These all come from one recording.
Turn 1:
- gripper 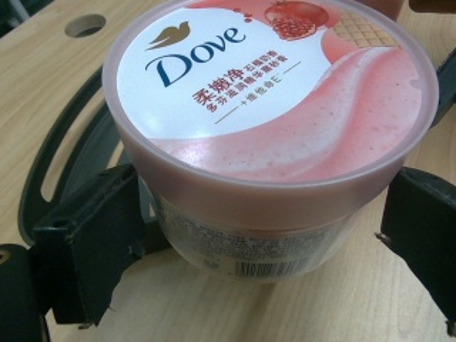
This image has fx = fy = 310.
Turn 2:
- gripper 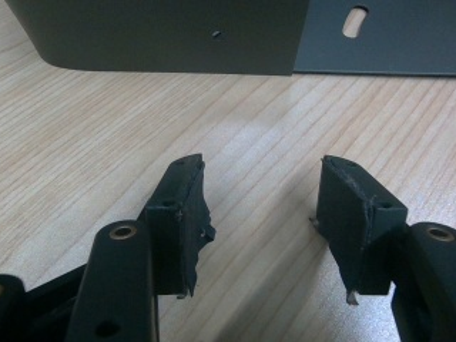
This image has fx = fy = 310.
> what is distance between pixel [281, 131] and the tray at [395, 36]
roughly 8 centimetres
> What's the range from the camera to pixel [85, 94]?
roughly 13 centimetres
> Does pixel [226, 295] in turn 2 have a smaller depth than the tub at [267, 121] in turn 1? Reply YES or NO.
NO
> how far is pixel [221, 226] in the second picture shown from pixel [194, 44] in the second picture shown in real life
roughly 7 centimetres
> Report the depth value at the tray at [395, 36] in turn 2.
roughly 15 centimetres
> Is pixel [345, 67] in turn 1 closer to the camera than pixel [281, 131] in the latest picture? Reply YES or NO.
YES
